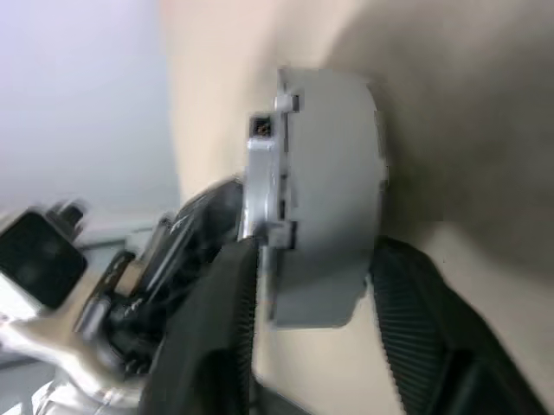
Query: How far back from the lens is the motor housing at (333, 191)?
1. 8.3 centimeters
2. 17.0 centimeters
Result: 1. 8.3 centimeters
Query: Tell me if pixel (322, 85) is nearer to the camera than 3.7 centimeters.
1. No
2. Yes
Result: 1. No
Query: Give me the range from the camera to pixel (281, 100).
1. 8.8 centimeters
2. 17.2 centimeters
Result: 1. 8.8 centimeters
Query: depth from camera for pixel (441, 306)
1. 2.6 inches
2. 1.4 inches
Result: 1. 2.6 inches
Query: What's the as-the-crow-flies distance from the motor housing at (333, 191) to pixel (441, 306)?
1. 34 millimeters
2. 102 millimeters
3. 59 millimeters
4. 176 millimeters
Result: 1. 34 millimeters
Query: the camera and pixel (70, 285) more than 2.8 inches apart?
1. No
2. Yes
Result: 2. Yes
